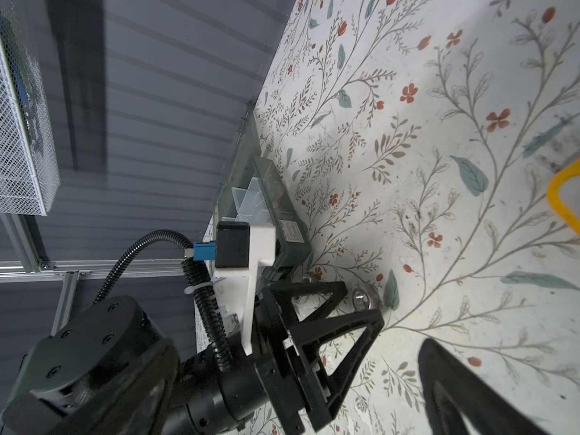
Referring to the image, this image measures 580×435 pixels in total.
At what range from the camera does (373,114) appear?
24.9 centimetres

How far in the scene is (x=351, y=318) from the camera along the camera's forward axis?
18.7 cm

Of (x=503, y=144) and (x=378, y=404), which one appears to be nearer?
(x=503, y=144)

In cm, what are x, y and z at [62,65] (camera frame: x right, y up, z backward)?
(-39.4, 24.9, -43.0)

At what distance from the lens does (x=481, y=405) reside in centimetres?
6.6

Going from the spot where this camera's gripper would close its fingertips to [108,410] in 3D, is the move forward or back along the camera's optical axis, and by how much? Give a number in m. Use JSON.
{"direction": "back", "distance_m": 0.032}

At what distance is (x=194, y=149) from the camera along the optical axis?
632 mm

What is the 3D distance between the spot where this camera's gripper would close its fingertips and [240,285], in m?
0.096

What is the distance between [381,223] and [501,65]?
13.8 cm

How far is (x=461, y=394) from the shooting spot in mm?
74

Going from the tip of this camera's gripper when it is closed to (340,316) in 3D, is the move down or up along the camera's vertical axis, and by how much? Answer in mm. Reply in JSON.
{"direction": "down", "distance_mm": 23}

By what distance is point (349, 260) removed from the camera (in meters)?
0.267

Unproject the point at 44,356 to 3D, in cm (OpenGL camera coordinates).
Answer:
(-14.5, -7.7, -15.1)

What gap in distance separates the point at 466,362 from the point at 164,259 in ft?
3.373

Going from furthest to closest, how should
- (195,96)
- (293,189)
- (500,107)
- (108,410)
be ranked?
(195,96), (293,189), (500,107), (108,410)

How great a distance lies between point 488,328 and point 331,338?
10.3 cm

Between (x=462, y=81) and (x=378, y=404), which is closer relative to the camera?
(x=462, y=81)

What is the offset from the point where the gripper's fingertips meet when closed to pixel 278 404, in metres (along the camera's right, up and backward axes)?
(-0.010, -0.068, -0.069)

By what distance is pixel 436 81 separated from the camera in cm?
19.4

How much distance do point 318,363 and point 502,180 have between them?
0.169m

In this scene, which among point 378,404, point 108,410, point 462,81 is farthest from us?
point 378,404

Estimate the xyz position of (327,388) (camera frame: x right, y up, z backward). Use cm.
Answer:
(2.8, -11.5, -17.7)

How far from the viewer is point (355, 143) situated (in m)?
0.270

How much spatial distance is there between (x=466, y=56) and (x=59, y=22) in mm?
564

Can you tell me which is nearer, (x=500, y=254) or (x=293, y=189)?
(x=500, y=254)

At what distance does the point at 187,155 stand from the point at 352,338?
0.574 m

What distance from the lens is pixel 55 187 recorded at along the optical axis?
0.542 metres
